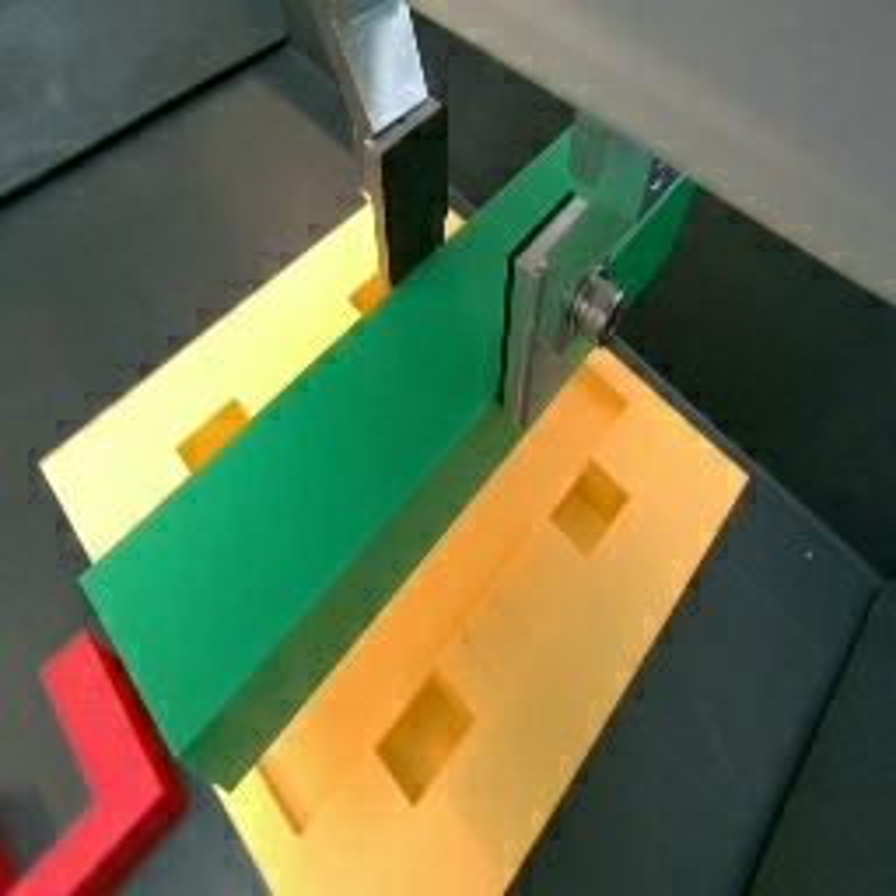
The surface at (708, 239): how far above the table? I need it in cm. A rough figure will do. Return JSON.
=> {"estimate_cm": 8}
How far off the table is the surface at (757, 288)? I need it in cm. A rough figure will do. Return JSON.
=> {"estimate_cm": 8}
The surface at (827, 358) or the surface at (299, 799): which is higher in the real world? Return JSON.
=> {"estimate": "surface at (827, 358)"}
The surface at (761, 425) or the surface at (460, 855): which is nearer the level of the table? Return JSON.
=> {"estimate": "surface at (761, 425)"}
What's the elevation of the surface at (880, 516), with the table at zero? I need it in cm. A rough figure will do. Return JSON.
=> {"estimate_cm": 3}
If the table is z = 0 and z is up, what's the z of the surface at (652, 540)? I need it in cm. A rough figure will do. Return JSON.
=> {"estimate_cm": 5}
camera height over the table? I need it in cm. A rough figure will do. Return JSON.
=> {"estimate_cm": 27}
